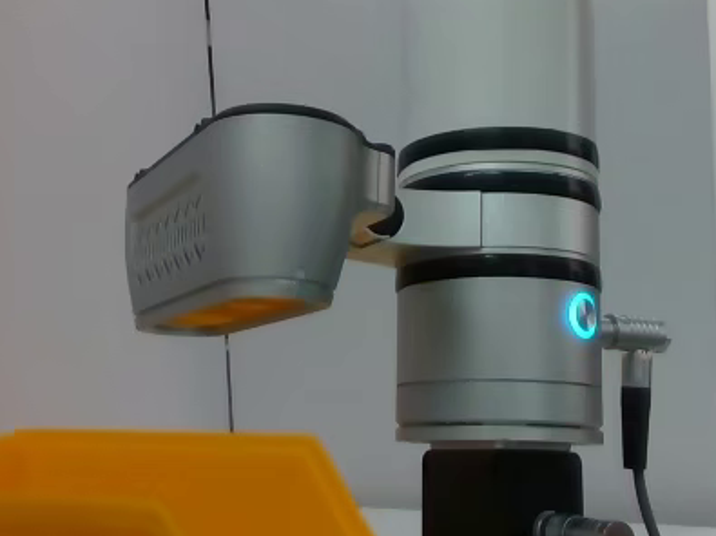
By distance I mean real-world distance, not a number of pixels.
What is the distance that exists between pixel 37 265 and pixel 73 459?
0.181 m

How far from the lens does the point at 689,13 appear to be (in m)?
0.808

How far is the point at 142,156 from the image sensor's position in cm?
84.5

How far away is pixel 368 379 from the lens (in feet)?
2.920

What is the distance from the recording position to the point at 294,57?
913 mm

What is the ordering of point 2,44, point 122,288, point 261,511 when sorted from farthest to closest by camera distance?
point 122,288 > point 2,44 > point 261,511

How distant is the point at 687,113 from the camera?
2.655 feet

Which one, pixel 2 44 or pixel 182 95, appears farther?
pixel 182 95

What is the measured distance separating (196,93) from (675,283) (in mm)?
414

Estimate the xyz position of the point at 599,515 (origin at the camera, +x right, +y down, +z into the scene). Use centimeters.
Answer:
(18.1, 18.6, 82.9)

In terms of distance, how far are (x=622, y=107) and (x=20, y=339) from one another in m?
0.458

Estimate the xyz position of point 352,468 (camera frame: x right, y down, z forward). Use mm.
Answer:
(-4, 163, 893)

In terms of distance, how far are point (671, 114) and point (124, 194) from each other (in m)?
0.406

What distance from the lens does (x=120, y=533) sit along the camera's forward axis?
16.76 inches

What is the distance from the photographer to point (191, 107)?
914 millimetres

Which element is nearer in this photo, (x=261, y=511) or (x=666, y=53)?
(x=261, y=511)

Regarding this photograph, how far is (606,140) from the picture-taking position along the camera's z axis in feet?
2.713

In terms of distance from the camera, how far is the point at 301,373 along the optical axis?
2.987 feet

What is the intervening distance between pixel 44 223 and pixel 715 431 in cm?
49.3

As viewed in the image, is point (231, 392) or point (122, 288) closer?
point (122, 288)

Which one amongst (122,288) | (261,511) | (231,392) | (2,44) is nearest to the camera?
(261,511)

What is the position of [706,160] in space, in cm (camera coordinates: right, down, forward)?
(25.2, -7.8, 80.7)

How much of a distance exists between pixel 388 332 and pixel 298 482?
1.165ft
